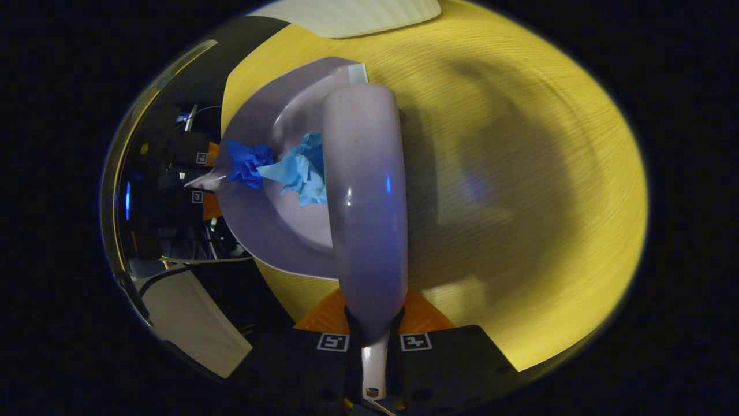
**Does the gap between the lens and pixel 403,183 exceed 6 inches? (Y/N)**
N

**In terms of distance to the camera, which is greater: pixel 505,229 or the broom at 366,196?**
pixel 505,229

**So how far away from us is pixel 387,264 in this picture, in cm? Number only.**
8.8

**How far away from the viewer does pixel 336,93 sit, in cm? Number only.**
7.1

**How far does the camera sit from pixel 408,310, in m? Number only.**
0.099

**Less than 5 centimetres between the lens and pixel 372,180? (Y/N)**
N

